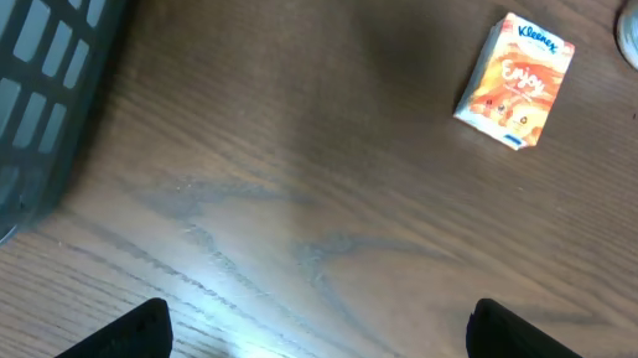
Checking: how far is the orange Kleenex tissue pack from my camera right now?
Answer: Looks like 249 millimeters.
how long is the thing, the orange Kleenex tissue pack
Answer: Maybe 75 millimeters.
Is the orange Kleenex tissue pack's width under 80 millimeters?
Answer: Yep
